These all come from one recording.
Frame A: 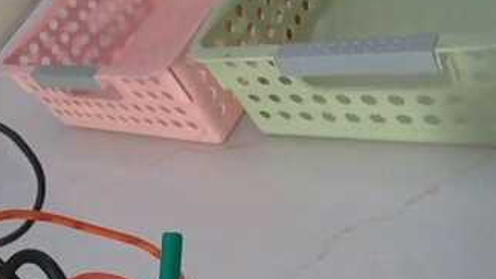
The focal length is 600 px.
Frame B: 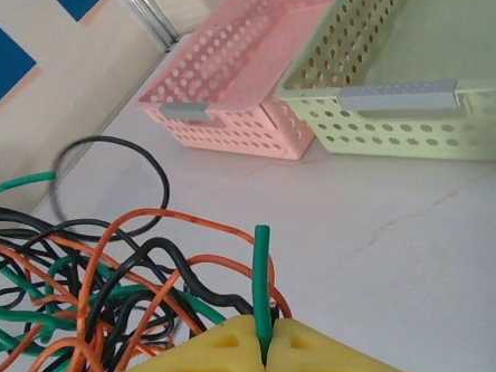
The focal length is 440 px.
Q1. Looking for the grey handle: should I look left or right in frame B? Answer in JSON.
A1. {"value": "right"}

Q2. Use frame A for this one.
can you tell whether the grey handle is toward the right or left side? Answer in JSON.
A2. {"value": "right"}

